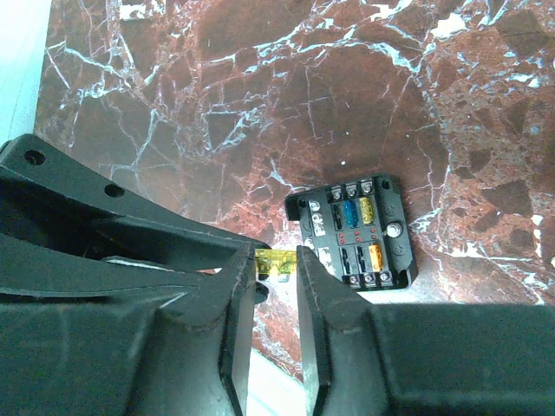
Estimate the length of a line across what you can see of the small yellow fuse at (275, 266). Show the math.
Real span: about 1.1 cm
Endpoints: (275, 250), (275, 276)
Span in the image = 276 - 250 = 26 px
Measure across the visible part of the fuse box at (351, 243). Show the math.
Real span: about 8.4 cm
Endpoints: (339, 184), (361, 291)
Span in the image = sqrt((361 - 339)^2 + (291 - 184)^2) = 109 px
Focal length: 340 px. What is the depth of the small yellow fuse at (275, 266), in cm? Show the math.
Distance from the camera = focal length * real span / span in the image = 340 * 1.1 / 26 = 14.4 cm
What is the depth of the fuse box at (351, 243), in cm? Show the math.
Distance from the camera = focal length * real span / span in the image = 340 * 8.4 / 109 = 26.2 cm
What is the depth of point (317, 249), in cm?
27.3
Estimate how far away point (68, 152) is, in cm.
51.4
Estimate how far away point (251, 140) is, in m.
0.333
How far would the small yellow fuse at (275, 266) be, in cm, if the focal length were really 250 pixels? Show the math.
Distance from the camera = focal length * real span / span in the image = 250 * 1.1 / 26 = 10.6 cm
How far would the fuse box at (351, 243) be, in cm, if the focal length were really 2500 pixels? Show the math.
Distance from the camera = focal length * real span / span in the image = 2500 * 8.4 / 109 = 192.7 cm
